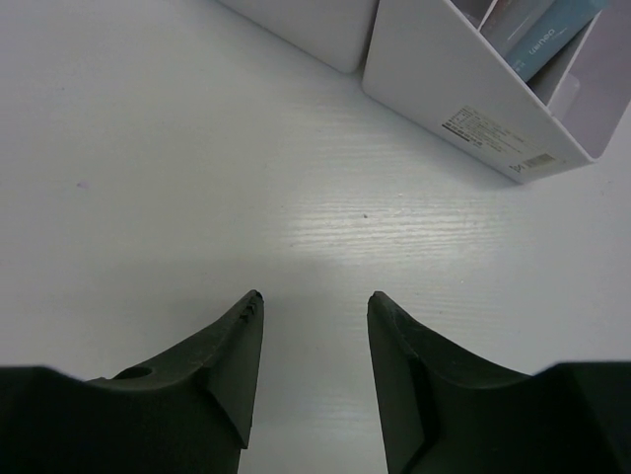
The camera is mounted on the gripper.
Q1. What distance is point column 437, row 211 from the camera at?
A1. 27.4cm.

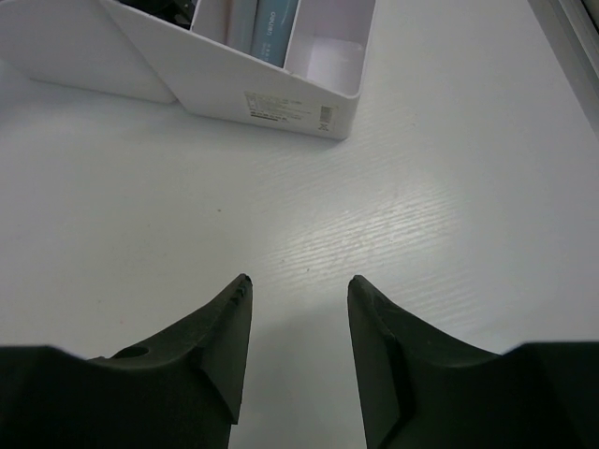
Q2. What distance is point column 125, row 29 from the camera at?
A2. 20.5cm.

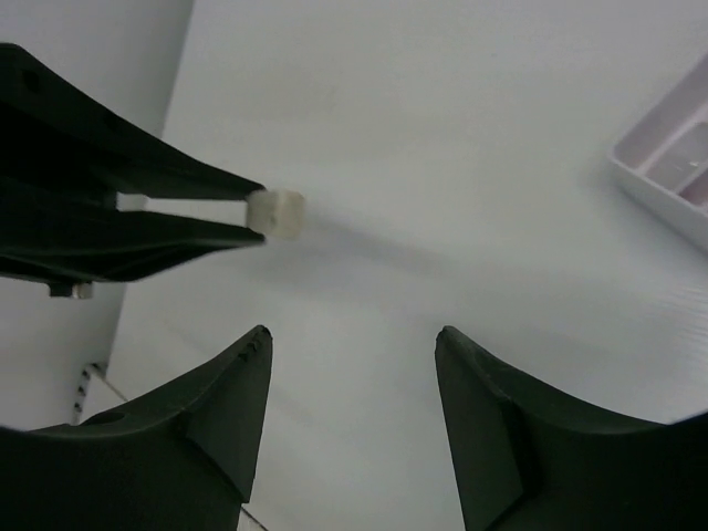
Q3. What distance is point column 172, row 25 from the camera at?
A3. 74.5cm.

